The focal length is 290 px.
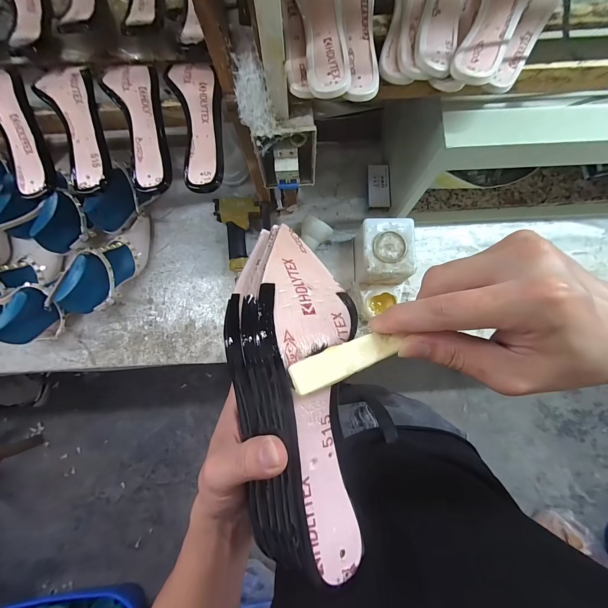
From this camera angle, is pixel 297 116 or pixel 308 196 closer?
pixel 297 116

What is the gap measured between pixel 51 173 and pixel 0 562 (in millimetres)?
1668

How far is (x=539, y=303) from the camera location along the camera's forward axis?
0.136 m

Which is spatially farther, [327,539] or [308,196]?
[308,196]

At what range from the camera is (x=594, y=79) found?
1.244 feet

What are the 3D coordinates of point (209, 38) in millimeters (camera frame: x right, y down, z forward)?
(-107, -301, 327)

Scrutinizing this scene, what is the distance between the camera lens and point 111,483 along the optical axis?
1.181 meters

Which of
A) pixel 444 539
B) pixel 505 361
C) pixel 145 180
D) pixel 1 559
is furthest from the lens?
pixel 1 559

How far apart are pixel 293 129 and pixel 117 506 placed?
4.982ft

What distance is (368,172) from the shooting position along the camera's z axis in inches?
26.45

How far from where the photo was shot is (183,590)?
9.96 inches

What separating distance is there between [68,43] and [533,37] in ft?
1.990

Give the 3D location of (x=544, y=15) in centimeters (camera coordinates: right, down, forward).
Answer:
(29.1, -34.9, 35.0)

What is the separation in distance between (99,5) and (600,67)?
2.194ft

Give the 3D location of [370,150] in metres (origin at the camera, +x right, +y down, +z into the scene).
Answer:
(0.160, -0.370, 0.698)

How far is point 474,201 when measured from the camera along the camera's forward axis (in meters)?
0.657

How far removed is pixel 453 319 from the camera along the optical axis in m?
0.153

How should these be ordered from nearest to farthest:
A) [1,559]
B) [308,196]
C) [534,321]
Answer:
[534,321], [308,196], [1,559]

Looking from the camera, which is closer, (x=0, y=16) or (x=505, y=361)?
(x=505, y=361)

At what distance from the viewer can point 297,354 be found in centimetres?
18.4

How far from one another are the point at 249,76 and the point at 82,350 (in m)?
0.645

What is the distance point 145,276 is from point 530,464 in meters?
1.601

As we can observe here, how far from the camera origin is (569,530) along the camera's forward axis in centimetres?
109.7
